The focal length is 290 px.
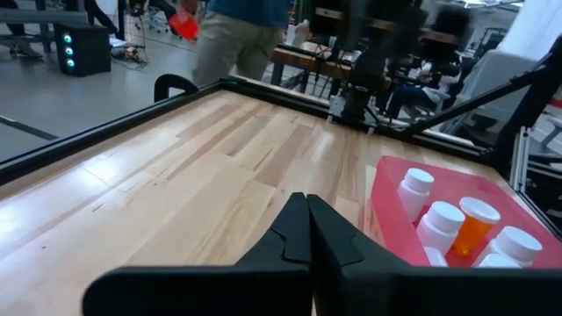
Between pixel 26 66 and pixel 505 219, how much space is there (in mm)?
4111

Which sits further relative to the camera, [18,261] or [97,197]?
[97,197]

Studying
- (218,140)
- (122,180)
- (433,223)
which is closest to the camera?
(433,223)

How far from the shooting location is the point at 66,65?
295.5cm

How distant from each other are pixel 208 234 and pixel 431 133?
66.9cm

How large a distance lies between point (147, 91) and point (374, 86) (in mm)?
2960

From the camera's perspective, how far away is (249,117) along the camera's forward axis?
65.1cm

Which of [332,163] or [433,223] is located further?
[332,163]

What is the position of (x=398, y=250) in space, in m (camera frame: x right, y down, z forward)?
(0.130, 0.101, 0.319)

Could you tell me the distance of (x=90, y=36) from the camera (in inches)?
116.50

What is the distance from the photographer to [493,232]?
415mm

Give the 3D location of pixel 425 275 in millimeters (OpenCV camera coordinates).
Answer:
(18, 14, 35)

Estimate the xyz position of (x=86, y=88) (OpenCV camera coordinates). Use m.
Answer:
(-1.956, -0.721, 2.806)

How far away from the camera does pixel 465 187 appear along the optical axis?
17.36 inches

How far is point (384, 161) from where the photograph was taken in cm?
43.5

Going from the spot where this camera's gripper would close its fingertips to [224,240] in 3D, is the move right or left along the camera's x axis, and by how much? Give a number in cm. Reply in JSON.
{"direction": "left", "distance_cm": 7.5}

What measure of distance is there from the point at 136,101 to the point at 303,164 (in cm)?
278.1

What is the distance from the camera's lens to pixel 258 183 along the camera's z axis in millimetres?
427

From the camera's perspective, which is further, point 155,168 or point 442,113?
point 442,113

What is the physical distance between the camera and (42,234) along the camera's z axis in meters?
0.271

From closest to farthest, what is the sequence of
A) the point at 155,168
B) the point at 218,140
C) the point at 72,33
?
the point at 155,168
the point at 218,140
the point at 72,33

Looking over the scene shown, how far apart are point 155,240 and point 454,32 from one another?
0.401 meters

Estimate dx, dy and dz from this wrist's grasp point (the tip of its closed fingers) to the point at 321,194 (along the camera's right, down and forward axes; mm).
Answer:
(50, 33, 327)

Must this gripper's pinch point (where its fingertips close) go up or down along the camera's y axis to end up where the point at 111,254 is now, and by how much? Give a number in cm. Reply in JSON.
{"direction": "down", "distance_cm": 7.1}

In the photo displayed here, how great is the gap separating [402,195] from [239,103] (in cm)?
46.9

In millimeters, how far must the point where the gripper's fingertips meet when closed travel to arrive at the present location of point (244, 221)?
253

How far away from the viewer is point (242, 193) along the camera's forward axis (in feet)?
1.301
